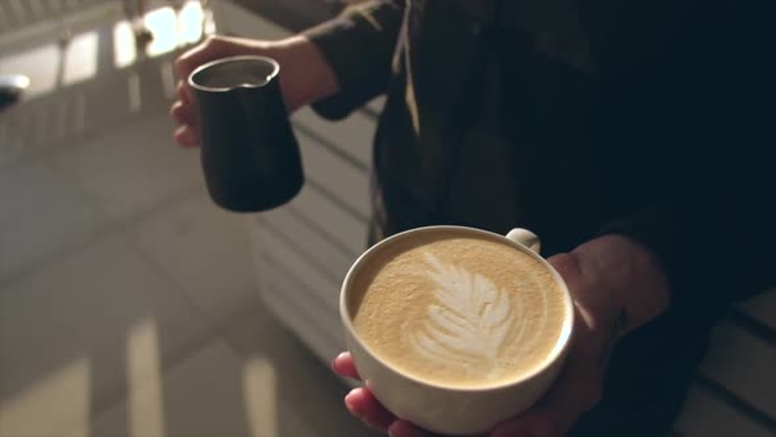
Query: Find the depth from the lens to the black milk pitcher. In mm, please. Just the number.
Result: 553
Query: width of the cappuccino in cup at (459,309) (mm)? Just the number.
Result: 106
